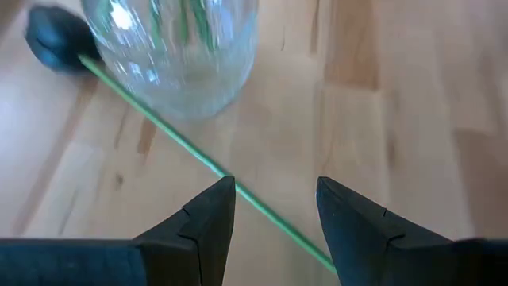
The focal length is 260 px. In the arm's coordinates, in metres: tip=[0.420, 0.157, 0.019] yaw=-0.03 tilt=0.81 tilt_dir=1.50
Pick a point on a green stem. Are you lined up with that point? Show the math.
Green stem: at (198, 155)
Going straight down, the gripper lands at: (273, 205)
Offset right in the image ≈ -0.040 m
Offset up in the image ≈ 0.027 m
Image right, in the arm's axes = (cos(yaw), sin(yaw)) = (cos(-0.03), sin(-0.03)) = (1.000, -0.030)
Image up, in the arm's axes = (-sin(yaw), cos(yaw)) = (0.030, 1.000)
Move = offset right · image right + offset up · image up = -0.040 · (1.000, -0.030) + 0.027 · (0.030, 1.000) = (-0.039, 0.028) m
New position = tip + move = (0.420, 0.157) + (-0.039, 0.028) = (0.381, 0.185) m
Distance to move = √((-0.039)² + 0.028²) = 0.048 m
Lined up (within 0.02 m)? 0.048 ≥ 0.02, so no
